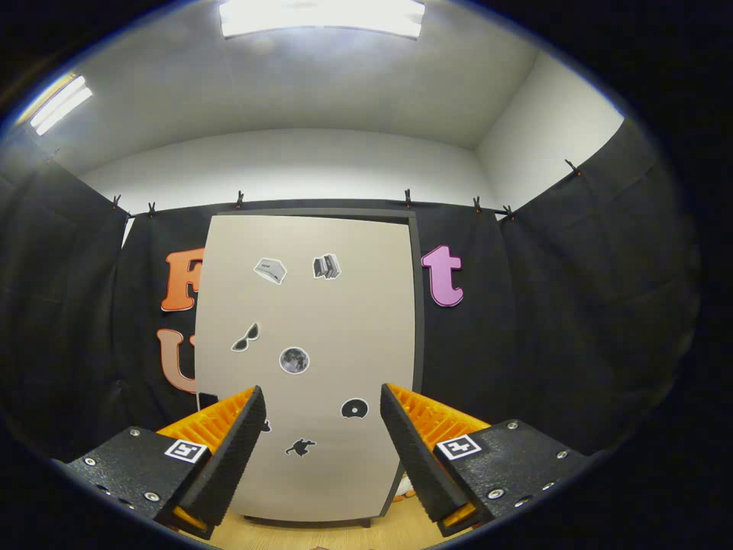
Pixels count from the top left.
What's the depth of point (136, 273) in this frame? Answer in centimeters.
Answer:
About 74.5 centimeters.
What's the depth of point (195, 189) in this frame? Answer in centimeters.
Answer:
About 117.3 centimeters.
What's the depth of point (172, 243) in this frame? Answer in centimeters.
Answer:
About 82.9 centimeters.
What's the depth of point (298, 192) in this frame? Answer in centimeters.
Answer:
About 128.7 centimeters.
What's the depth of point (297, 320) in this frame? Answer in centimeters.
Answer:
About 34.4 centimeters.
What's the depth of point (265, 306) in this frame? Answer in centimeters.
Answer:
About 34.1 centimeters.
